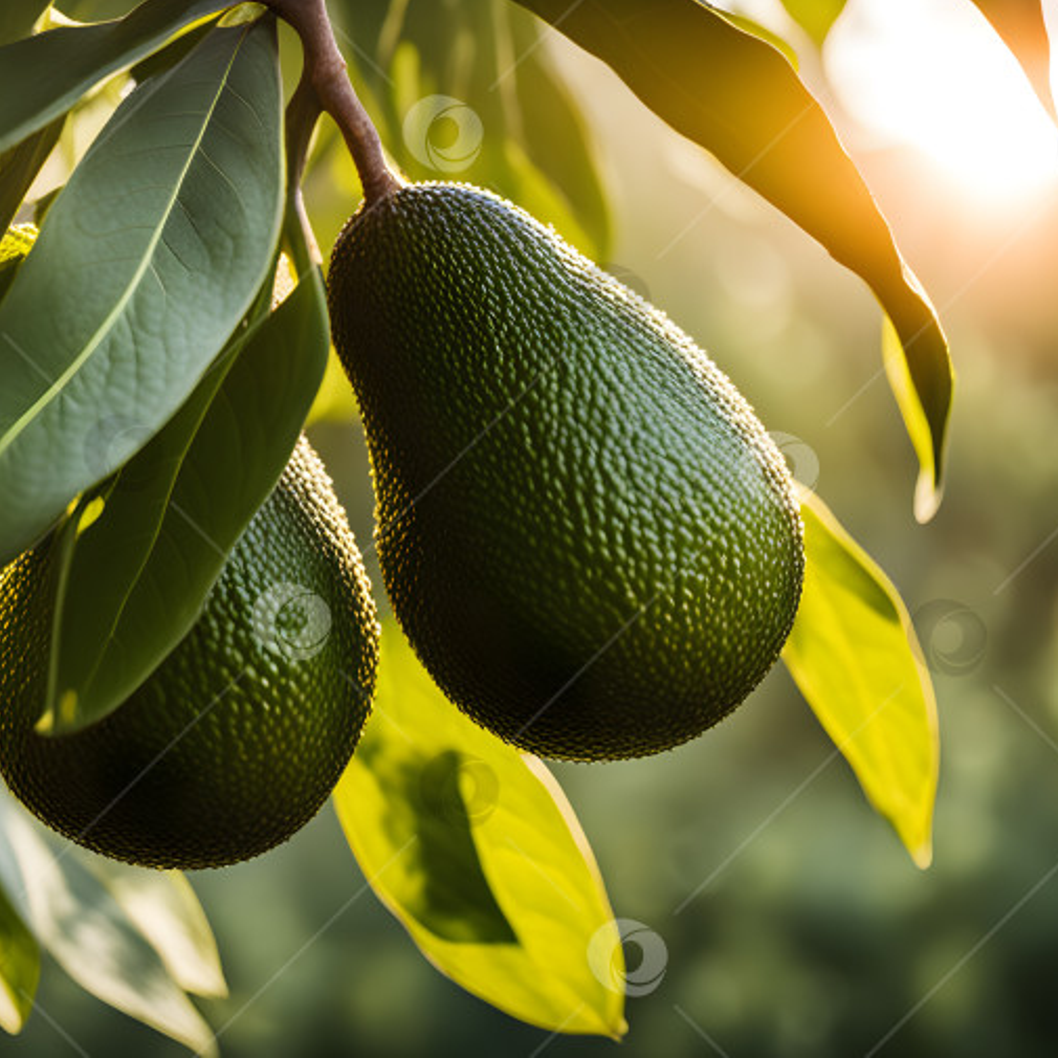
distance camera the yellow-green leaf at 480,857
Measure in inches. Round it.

Looks like 21in.

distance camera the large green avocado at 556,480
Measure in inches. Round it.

Looks like 16in.

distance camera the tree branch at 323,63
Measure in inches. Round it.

Looks like 17in.

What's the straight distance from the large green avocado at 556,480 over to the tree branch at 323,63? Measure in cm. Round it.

roughly 9cm

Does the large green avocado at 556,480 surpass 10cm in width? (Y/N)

N

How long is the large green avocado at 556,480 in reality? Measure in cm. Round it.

I make the large green avocado at 556,480 about 11cm.

